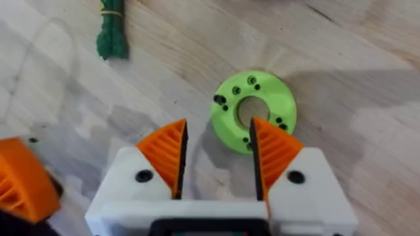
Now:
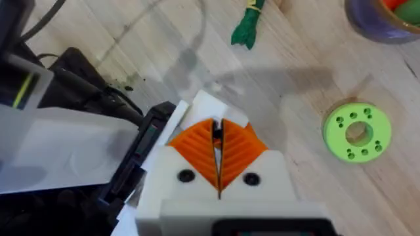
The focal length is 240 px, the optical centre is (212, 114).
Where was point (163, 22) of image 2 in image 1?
[43, 61]
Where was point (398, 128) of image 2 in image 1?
[336, 98]
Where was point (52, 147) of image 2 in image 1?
out of view
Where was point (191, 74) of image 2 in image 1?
[81, 106]
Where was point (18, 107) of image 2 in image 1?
out of view
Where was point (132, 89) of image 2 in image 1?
[37, 140]
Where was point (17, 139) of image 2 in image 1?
out of view
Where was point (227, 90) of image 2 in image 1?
[118, 111]
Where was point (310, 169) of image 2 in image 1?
[241, 186]
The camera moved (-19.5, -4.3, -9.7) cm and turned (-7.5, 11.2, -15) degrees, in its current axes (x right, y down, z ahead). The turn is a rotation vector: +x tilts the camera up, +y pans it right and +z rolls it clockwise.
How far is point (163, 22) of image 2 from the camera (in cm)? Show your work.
In image 1: (43, 61)
Lens distortion: small
Without the rotation = (43, 61) rotated by (7.5, -11.2, 15) degrees = (-22, -46)
Parallax in x = -22 - 163 = -185 px
Pixels from centre = -22 - 212 = -234 px
Depth = (focal length * move right - pixels from centre * move ahead) / parallax = (240 * (-19.5) - (-234) * (-9.7)) / (-185) = (-4680 - 2269.8) / (-185) = -6949.8 / (-185) = 37.6 cm
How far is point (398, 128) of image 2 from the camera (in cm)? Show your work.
In image 1: (336, 98)
Lens distortion: small
Without the rotation = (336, 98) rotated by (7.5, -11.2, 15) degrees = (286, 94)
Parallax in x = 286 - 398 = -112 px
Pixels from centre = 286 - 212 = 74 px
Depth = (focal length * move right - pixels from centre * move ahead) / parallax = (240 * (-19.5) - 74 * (-9.7)) / (-112) = (-4680 - (-717.8)) / (-112) = -3962.2 / (-112) = 35.4 cm
